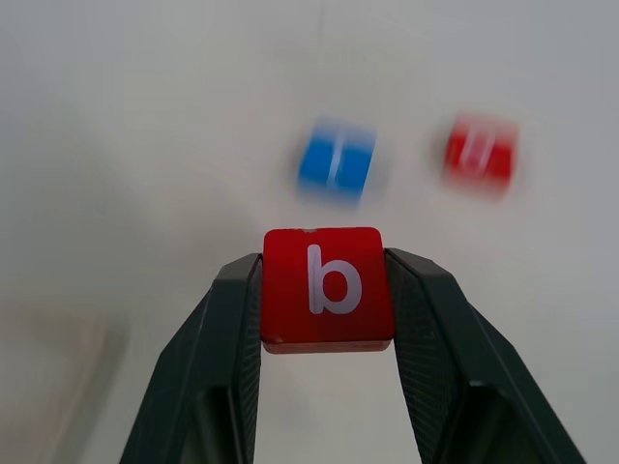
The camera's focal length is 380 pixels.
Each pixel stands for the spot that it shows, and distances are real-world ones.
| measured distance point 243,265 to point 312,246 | 2.1 cm |
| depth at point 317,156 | 17.8 cm |
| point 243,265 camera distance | 9.0 cm |
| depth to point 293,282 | 9.7 cm |
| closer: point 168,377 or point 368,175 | point 168,377 |
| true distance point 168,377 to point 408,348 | 4.8 cm |
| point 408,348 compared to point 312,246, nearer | point 408,348 |
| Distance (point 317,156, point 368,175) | 2.7 cm |
